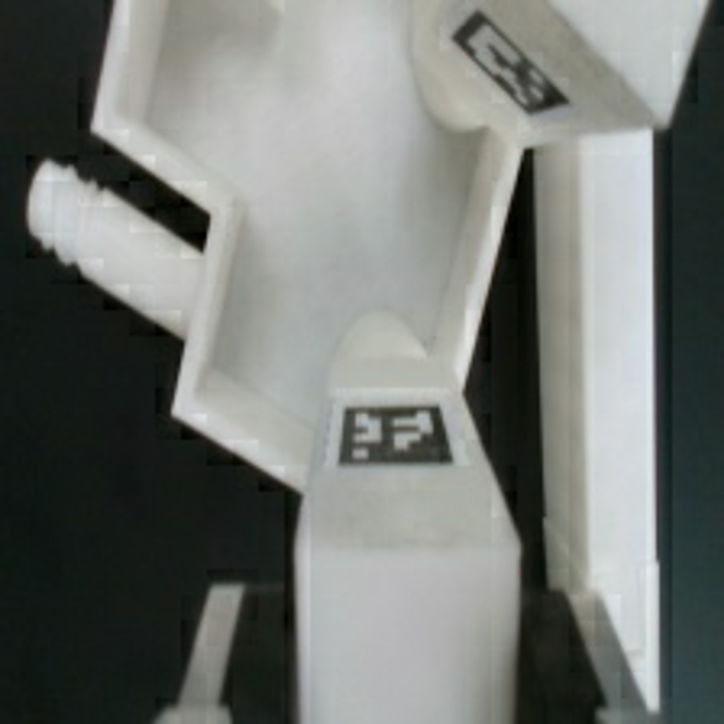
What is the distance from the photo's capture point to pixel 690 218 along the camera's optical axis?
0.551ft

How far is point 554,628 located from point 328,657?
1.31 inches

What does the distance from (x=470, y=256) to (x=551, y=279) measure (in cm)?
3.0

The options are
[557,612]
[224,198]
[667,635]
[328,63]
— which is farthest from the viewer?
[667,635]

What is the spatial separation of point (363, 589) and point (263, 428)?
0.082m

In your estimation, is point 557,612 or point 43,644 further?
point 43,644

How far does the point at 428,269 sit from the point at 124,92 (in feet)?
0.293

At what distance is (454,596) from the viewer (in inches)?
2.64

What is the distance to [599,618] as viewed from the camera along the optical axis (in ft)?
0.252

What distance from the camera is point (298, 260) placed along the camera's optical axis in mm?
158

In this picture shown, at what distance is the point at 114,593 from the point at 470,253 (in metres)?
0.126

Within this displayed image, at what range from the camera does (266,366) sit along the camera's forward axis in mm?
160

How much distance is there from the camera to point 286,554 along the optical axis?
6.60 inches

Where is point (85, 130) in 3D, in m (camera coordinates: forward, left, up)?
(0.149, 0.082, 0.037)

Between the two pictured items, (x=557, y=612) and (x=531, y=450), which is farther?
(x=531, y=450)

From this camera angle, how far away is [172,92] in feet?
0.492

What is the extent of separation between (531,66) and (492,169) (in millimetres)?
50

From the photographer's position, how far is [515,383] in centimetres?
16.8

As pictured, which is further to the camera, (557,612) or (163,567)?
(163,567)

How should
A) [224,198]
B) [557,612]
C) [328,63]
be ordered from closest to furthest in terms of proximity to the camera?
1. [557,612]
2. [224,198]
3. [328,63]

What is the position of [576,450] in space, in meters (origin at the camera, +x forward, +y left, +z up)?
(0.148, -0.061, -0.015)

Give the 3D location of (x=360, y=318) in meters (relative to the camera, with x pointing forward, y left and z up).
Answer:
(0.161, 0.002, 0.007)

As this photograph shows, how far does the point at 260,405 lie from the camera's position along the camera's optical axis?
0.507 feet
